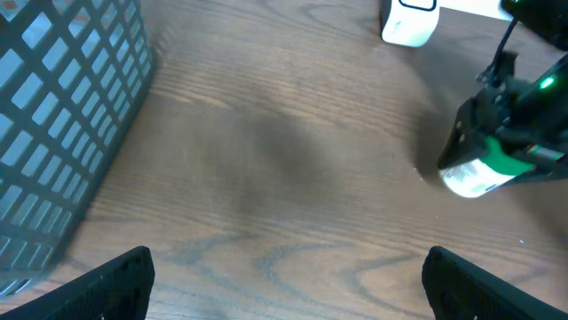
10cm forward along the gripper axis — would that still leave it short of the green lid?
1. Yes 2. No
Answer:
1.
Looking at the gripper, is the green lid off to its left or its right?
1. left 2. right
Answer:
2.
